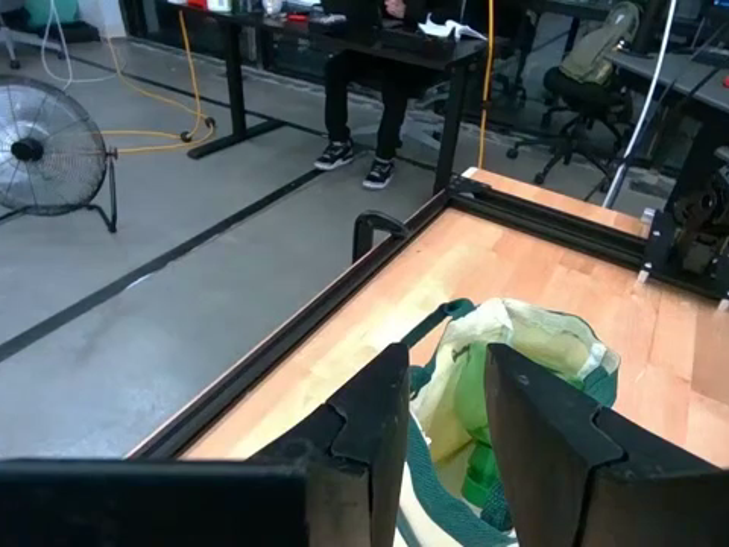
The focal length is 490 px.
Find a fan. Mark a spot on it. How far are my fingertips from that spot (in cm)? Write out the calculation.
Where the fingertips would meet: pixel (445, 364), depth ≈ 11.0 cm
Fan: pixel (32, 157), depth ≈ 200.6 cm
Ahead = object depth - fingertip depth = 200.6 - 11.0 = 189.6 cm
Right of the fingertips ≈ -152.3 cm
Down from the fingertips ≈ -51.9 cm
Total distance = √(ahead² + right² + down²) = √(189.6² + (-152.3)² + (-51.9)²) = 248.7 cm
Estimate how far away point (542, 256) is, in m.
0.729
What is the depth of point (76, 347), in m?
1.619
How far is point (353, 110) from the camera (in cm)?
359.7
